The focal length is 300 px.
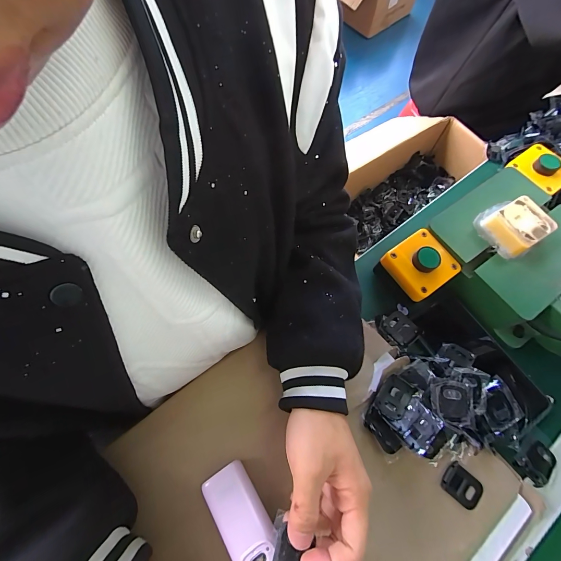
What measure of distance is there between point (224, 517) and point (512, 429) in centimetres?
30.8

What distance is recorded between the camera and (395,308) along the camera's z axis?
0.383 metres

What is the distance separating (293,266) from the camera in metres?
0.308

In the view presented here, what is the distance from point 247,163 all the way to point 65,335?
0.152 metres

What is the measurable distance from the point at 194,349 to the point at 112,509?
0.500 feet

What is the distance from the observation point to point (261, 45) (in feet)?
0.569

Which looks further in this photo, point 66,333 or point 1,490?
point 1,490

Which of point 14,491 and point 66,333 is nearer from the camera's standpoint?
point 66,333

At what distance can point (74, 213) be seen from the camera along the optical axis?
0.136 meters

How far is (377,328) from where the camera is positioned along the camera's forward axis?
366 millimetres

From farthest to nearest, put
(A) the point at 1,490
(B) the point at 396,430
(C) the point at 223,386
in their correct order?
(C) the point at 223,386 → (B) the point at 396,430 → (A) the point at 1,490

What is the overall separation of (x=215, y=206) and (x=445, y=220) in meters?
0.308

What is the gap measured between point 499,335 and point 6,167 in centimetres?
46.0

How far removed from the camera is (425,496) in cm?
30.0

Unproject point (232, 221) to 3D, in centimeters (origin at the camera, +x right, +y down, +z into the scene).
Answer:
(-3.3, -4.0, 20.2)

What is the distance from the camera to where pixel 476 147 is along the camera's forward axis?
706 millimetres

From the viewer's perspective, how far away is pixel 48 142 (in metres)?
0.115

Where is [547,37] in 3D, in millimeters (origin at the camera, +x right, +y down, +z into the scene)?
(472, -429, 522)

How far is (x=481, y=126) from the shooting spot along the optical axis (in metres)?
0.834

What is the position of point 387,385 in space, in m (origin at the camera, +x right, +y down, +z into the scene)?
(0.116, 0.113, 0.320)

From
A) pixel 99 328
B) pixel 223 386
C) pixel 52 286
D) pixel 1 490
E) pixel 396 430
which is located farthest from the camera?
pixel 223 386

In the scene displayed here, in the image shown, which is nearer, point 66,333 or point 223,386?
point 66,333

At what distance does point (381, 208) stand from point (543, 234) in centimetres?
47.2
